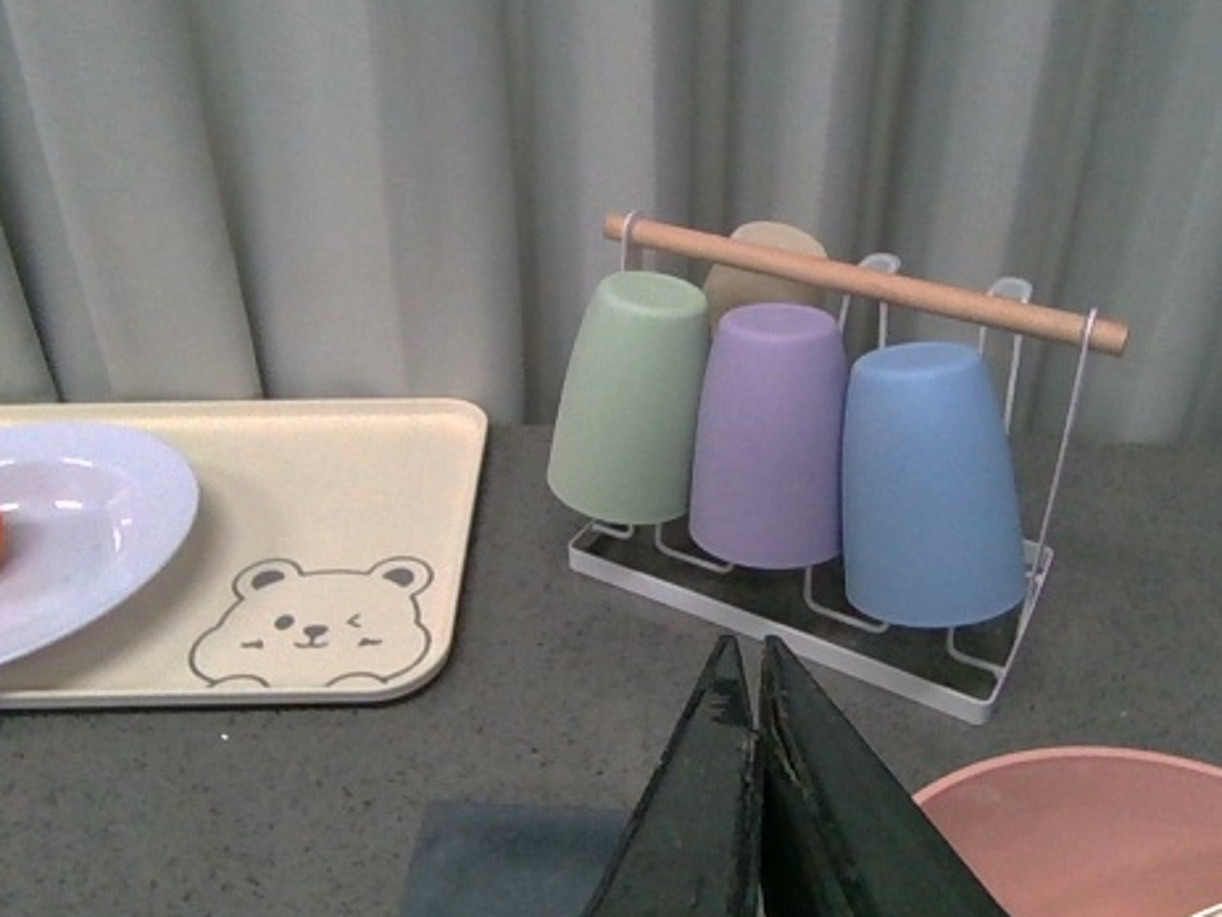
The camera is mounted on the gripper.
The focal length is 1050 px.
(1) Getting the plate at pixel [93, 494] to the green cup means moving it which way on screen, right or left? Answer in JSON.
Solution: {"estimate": "right"}
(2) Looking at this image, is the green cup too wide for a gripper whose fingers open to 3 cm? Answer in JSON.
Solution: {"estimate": true}
